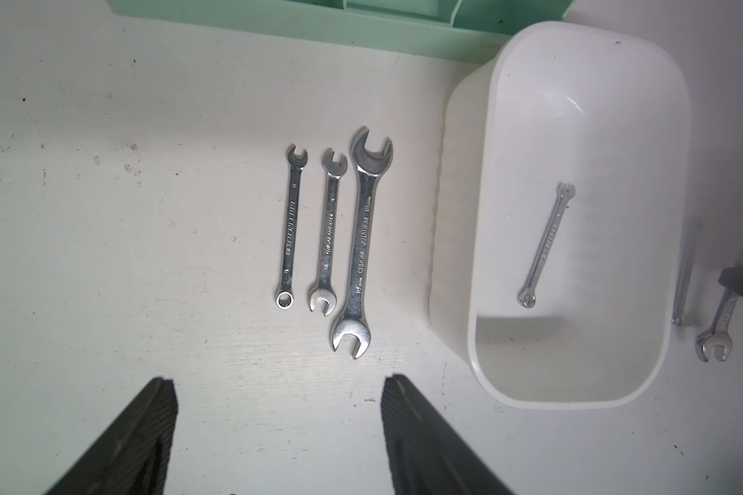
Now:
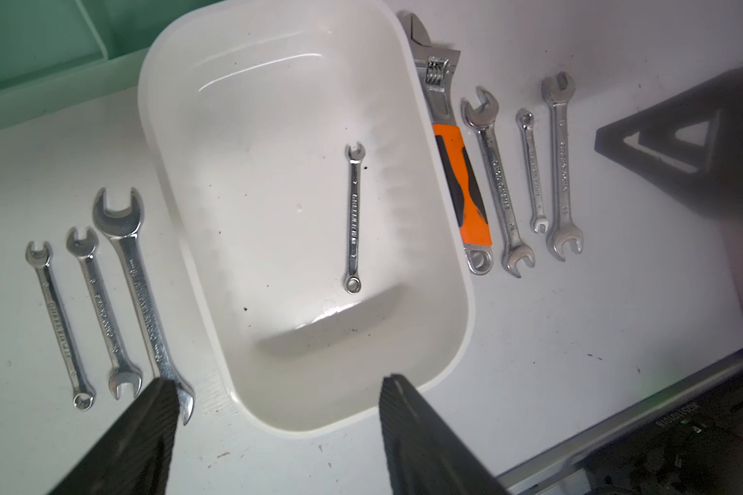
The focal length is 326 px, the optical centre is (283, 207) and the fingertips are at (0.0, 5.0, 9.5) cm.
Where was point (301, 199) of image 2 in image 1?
[512, 209]
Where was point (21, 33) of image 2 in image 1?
out of view
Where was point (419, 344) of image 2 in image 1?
[561, 376]
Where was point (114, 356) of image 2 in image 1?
[323, 272]
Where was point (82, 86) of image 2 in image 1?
[407, 38]
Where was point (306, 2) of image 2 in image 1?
[622, 56]
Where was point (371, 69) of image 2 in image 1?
[616, 131]
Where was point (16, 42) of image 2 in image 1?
out of view
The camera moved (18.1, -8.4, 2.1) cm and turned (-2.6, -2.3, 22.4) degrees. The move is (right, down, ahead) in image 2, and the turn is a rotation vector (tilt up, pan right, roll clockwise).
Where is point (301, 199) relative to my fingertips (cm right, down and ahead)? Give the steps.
Same point in image 1: (512, 209)
Lens distortion: small
Corrected for the turn = (512, 209) rotated by (2.6, 2.3, -22.4) degrees = (513, 101)
Parallax in x = 513 - 301 = 212 px
Pixels from centre = 513 - 283 = 230 px
Depth = (focal length * move right - pixels from centre * move ahead) / parallax = (326 * 18.1 - 230 * 2.1) / 212 = (5900.6 - 483) / 212 = 5417.6 / 212 = 25.6 cm
Right of the camera = (x - centre x) * depth / focal length = (301 - 283) * 25.6 / 326 = 1.4 cm
Down from the camera = (y - centre y) * depth / focal length = (199 - 207) * 25.6 / 326 = -0.6 cm
From the fingertips = (right, down, depth) - fingertips = (1.4, -0.6, 25.6) - (0.0, 5.0, 9.5) = (1.4, -5.6, 16.1) cm
Would closing now pinch that exact spot? no
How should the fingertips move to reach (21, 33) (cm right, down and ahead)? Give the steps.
Same point in image 1: out of view, so can't triangulate
Estimated depth: about 20.6 cm
Right of the camera: about -16.6 cm
Down from the camera: about -10.3 cm
From the fingertips = (right, down, depth) - fingertips = (-16.6, -10.3, 20.6) - (0.0, 5.0, 9.5) = (-16.6, -15.3, 11.1) cm
Would closing now pinch that exact spot? no
